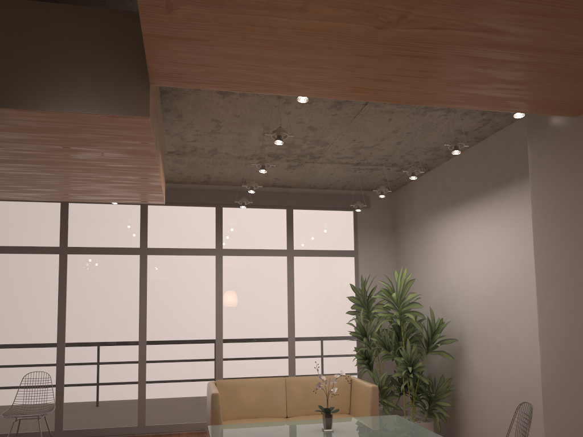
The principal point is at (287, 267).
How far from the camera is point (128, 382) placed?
21.8ft

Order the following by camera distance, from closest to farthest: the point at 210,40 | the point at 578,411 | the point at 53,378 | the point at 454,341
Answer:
1. the point at 210,40
2. the point at 578,411
3. the point at 454,341
4. the point at 53,378

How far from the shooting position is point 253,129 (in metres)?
4.96

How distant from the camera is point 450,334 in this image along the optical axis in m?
6.01

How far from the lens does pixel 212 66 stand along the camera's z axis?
2.44 metres

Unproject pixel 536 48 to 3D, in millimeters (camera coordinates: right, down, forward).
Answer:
(1147, -1009, 2317)

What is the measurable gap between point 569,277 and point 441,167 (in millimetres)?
3306

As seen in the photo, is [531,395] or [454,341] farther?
[454,341]

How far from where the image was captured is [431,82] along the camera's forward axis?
2.65 m

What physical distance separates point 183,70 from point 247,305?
481 cm

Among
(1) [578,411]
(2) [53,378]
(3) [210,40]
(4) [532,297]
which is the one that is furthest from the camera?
(2) [53,378]

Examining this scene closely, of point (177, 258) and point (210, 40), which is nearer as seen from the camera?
point (210, 40)

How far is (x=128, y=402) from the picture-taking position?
21.7 ft

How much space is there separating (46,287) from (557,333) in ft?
19.3

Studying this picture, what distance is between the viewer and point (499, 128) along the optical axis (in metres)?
5.03

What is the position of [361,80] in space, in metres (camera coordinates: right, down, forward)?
(0.39, -0.97, 2.61)

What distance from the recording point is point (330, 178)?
6.85 metres

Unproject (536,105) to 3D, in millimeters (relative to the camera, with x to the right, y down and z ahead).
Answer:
(1469, -955, 2966)

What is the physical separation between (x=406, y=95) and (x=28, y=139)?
2182 millimetres

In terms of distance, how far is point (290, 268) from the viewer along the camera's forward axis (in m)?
7.21

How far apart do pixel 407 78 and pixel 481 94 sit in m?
0.50

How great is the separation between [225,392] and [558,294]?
3.66 m

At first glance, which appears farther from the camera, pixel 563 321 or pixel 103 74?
pixel 563 321
